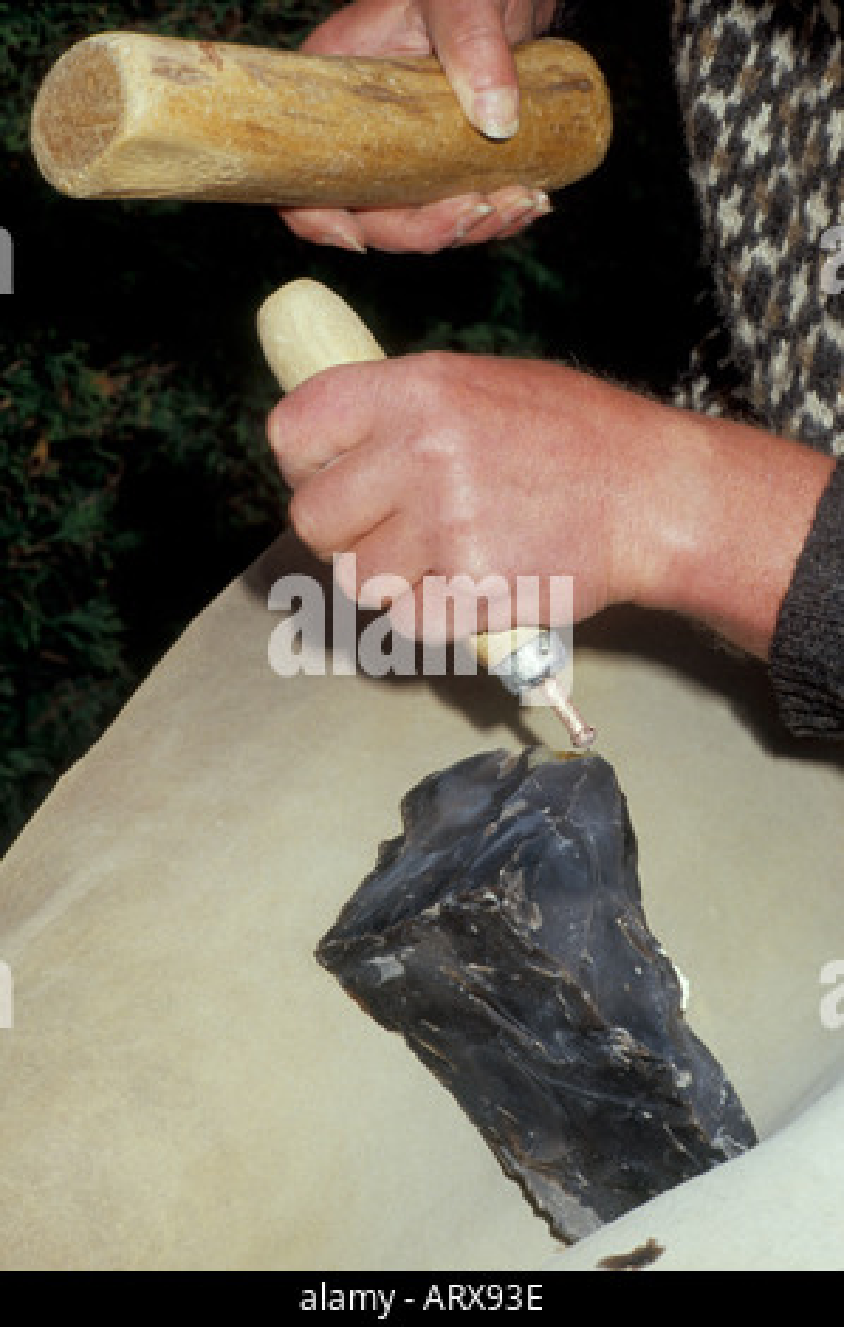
How long is the wooden mallet, as best you can tell in inches? Tell me briefly.
A ruler laid along the wooden mallet would read about 7.3 in.
will need to grip the wooden mallet, how wide is it
In inches, please. Tell me briefly.
From the image, the width of the wooden mallet is estimated at 1.9 in.
